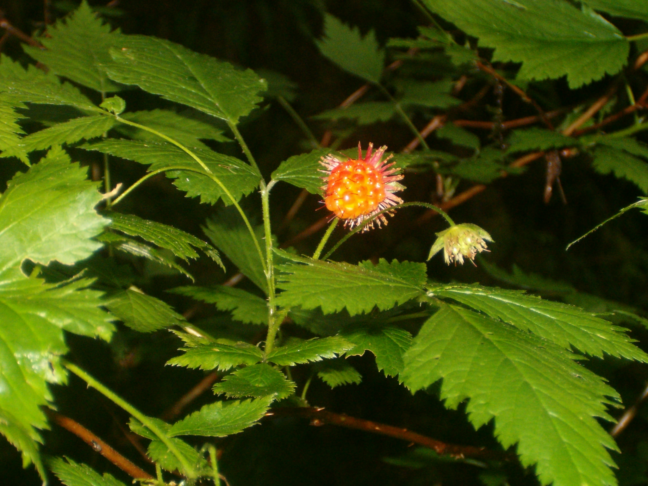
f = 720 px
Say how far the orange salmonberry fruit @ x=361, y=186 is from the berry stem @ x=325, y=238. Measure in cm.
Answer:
about 2.0 cm
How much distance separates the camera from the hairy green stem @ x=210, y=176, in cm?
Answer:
about 17.5 cm
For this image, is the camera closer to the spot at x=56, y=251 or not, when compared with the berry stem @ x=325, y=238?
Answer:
yep
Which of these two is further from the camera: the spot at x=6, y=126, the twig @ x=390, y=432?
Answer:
the twig @ x=390, y=432
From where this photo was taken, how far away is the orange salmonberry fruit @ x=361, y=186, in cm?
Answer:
about 18.8 cm
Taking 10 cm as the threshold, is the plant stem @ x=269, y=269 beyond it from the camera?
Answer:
yep
